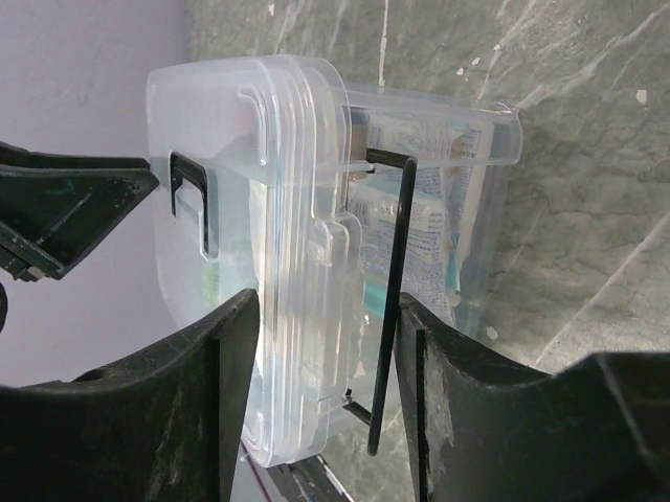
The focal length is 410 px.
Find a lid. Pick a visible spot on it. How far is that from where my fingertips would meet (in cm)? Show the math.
Where the fingertips would meet: pixel (334, 294), depth ≈ 14.9 cm
Lid: pixel (249, 138), depth ≈ 15.0 cm
Ahead = object depth - fingertip depth = 15.0 - 14.9 = 0.1 cm
Right of the fingertips ≈ -3.1 cm
Down from the fingertips ≈ -5.7 cm
Distance = √(ahead² + right² + down²) = √(0.1² + (-3.1)² + (-5.7)²) = 6.5 cm
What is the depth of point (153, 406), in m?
0.067
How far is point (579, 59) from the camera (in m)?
0.173
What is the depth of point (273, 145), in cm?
13.1
